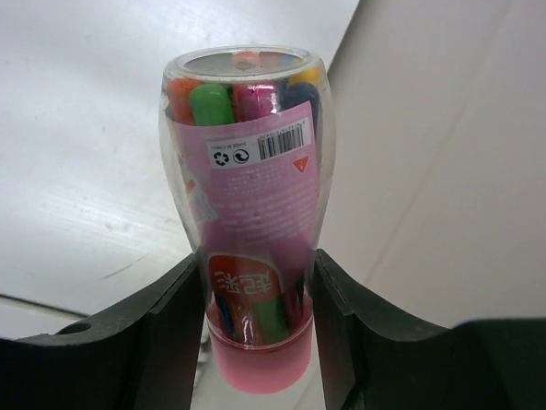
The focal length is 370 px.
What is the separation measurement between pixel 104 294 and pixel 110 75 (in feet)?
0.593

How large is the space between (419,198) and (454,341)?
309 millimetres

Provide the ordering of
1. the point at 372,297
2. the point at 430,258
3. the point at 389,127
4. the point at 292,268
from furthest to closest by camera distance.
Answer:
the point at 430,258
the point at 389,127
the point at 292,268
the point at 372,297

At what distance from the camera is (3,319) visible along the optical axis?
29.2cm

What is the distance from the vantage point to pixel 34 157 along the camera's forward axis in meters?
0.273

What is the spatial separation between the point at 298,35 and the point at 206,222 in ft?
0.804

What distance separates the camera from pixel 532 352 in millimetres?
31

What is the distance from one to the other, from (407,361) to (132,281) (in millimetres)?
307

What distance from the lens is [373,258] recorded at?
32.8cm

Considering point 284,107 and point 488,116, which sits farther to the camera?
point 488,116

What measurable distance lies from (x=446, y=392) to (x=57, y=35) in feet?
1.028

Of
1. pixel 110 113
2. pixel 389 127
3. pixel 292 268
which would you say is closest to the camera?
pixel 292 268

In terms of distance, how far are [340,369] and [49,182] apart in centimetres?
27.7

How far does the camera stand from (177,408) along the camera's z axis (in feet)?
0.321

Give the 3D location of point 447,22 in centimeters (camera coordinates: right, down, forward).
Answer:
(14.1, -14.8, 29.6)

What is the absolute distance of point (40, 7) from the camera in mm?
253

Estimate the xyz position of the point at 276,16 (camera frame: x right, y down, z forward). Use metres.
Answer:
(0.003, -0.152, 0.295)

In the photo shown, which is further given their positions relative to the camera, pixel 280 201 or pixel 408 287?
pixel 408 287

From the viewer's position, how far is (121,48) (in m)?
0.272

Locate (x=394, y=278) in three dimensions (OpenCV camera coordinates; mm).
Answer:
(114, 69, 340)

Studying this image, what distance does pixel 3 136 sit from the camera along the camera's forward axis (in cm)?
26.5

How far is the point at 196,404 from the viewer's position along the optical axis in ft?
1.097

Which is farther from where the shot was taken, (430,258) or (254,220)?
(430,258)
